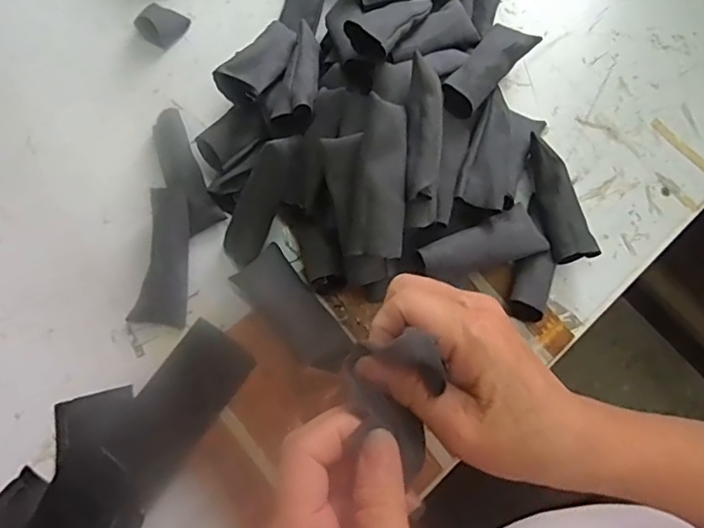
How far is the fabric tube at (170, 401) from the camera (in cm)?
40.5
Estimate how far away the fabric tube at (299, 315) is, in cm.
42.2
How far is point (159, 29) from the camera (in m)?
0.498
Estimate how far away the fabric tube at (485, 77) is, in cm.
44.6
